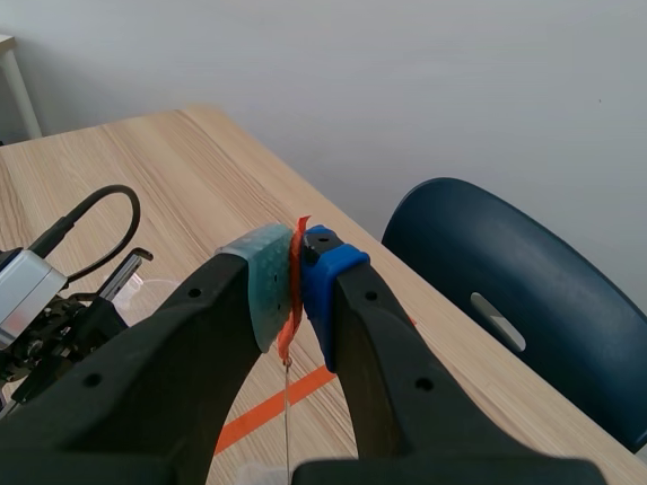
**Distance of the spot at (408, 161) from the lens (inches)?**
43.4 inches.

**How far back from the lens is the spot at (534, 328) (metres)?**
0.576 metres.

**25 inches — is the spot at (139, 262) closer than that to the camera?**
Yes.

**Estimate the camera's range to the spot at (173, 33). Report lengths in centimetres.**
103.5 centimetres.

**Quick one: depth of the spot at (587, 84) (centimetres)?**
88.1 centimetres.

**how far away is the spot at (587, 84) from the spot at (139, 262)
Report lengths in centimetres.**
94.0 centimetres.

